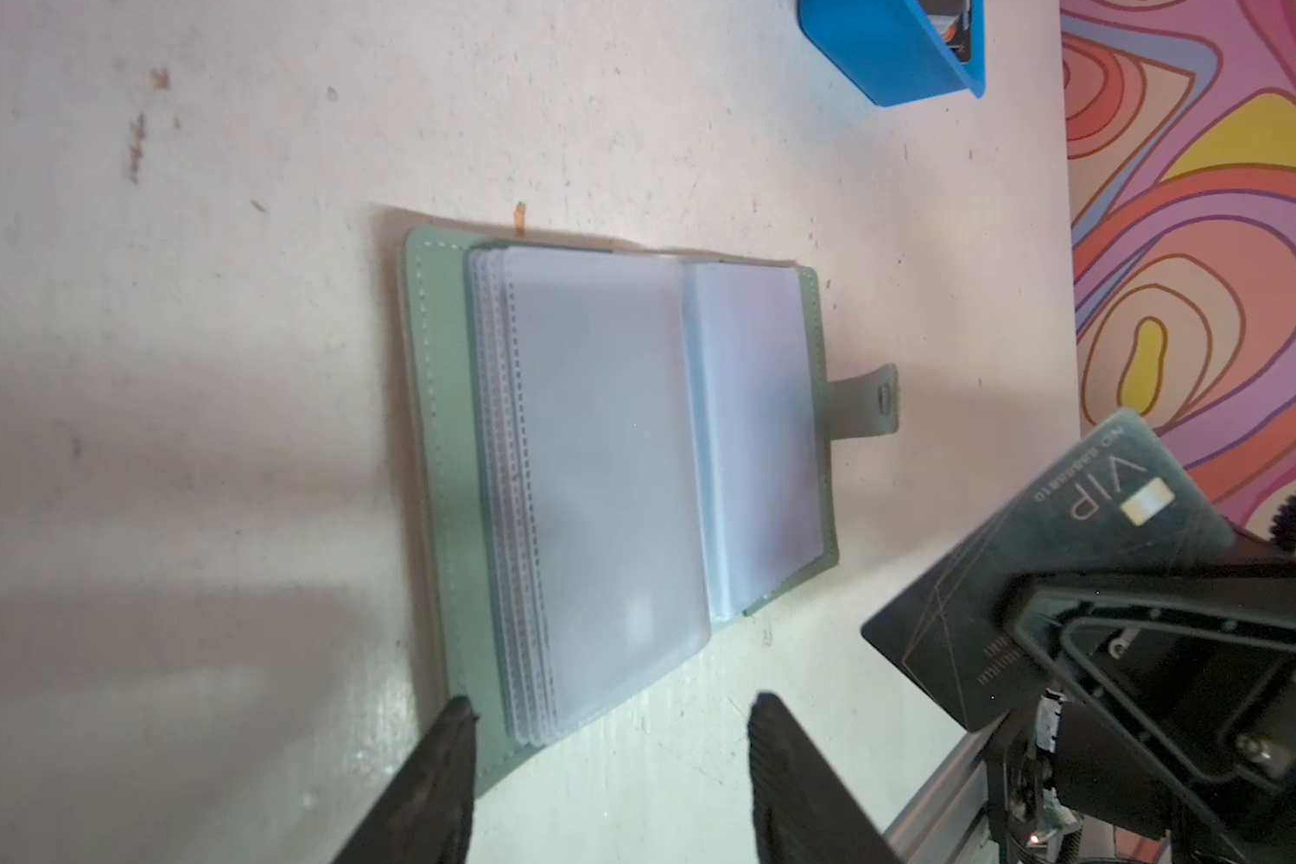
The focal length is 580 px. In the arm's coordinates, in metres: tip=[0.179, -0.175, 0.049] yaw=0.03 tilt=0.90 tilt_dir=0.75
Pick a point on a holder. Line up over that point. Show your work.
Holder: pixel (441, 447)
Spot straight below the gripper: (502, 683)
Error right in the picture ≈ -0.013 m
Error up in the picture ≈ 0.044 m
Picture right, in the arm's axes = (cos(yaw), sin(yaw)) = (cos(0.03), sin(0.03)) = (1.000, 0.030)
Picture up, in the arm's axes = (-sin(yaw), cos(yaw)) = (-0.030, 1.000)
Move = error right · picture right + error up · picture up = -0.013 · (1.000, 0.030) + 0.044 · (-0.030, 1.000) = (-0.014, 0.044) m
Goal = tip + move = (0.179, -0.175) + (-0.014, 0.044) = (0.165, -0.131) m
Length of the move = √((-0.014)² + 0.044²) = 0.046 m
Lined up already (within 0.02 m)? 0.046 ≥ 0.02, so no
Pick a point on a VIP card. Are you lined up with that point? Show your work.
VIP card: pixel (1036, 555)
Spot straight below the gripper: (502, 683)
Error right in the picture ≈ 0.124 m
Error up in the picture ≈ 0.017 m
Picture right, in the arm's axes = (cos(yaw), sin(yaw)) = (cos(0.03), sin(0.03)) = (1.000, 0.030)
Picture up, in the arm's axes = (-sin(yaw), cos(yaw)) = (-0.030, 1.000)
Move = error right · picture right + error up · picture up = 0.124 · (1.000, 0.030) + 0.017 · (-0.030, 1.000) = (0.123, 0.021) m
Goal = tip + move = (0.179, -0.175) + (0.123, 0.021) = (0.302, -0.154) m
Length of the move = √(0.123² + 0.021²) = 0.125 m
Lined up (within 0.02 m)? 0.125 ≥ 0.02, so no
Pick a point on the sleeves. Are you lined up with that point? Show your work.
Sleeves: pixel (606, 477)
Spot straight below the gripper: (502, 683)
Error right in the picture ≈ 0.025 m
Error up in the picture ≈ 0.038 m
Picture right, in the arm's axes = (cos(yaw), sin(yaw)) = (cos(0.03), sin(0.03)) = (1.000, 0.030)
Picture up, in the arm's axes = (-sin(yaw), cos(yaw)) = (-0.030, 1.000)
Move = error right · picture right + error up · picture up = 0.025 · (1.000, 0.030) + 0.038 · (-0.030, 1.000) = (0.024, 0.039) m
Goal = tip + move = (0.179, -0.175) + (0.024, 0.039) = (0.203, -0.136) m
Length of the move = √(0.024² + 0.039²) = 0.046 m
Lined up (within 0.02 m)? 0.046 ≥ 0.02, so no
